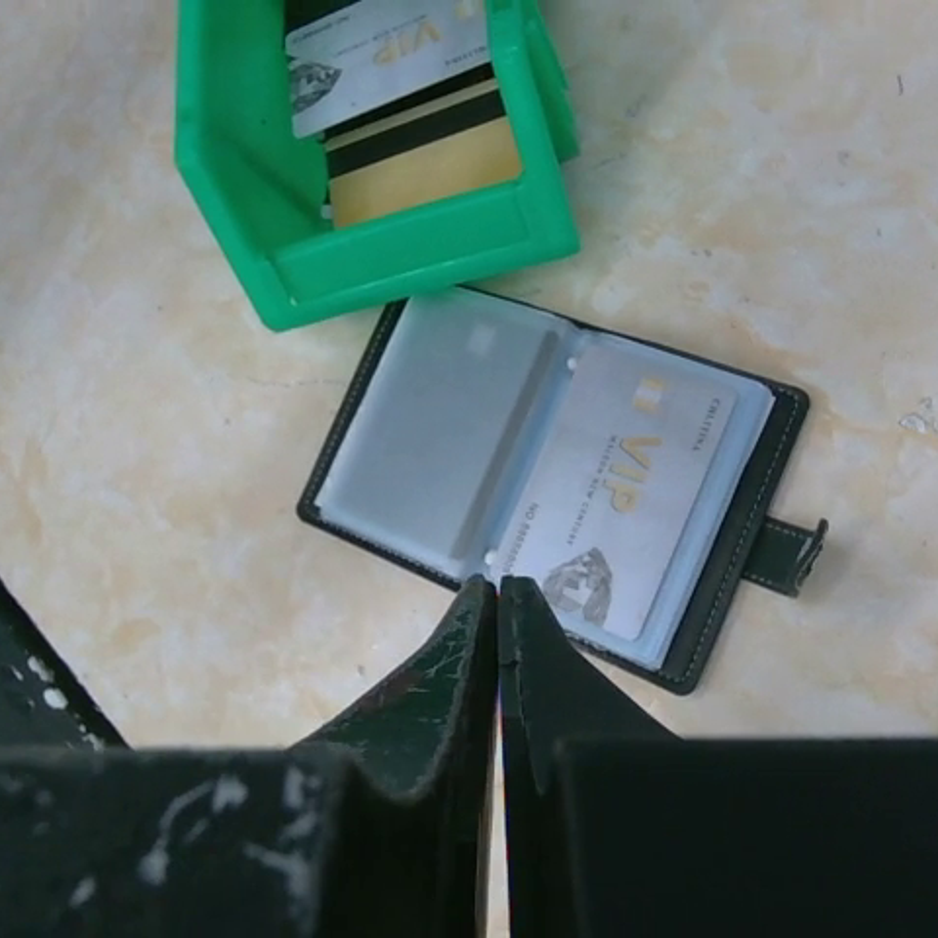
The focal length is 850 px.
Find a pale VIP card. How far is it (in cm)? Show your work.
Location: (614, 483)
Edge pixels: (538, 459), (685, 522)
Size in the image = sqrt((685 - 538)^2 + (522 - 459)^2) = 160 px
True size ≈ 5.3 cm
Depth = focal length * true size / size in the image = 850 * 5.3 / 160 = 28.2 cm
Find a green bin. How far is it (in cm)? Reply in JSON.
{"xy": [315, 272], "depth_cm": 29.5}
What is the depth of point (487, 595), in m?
0.131
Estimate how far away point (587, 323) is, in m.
0.302
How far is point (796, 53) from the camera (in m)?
0.300
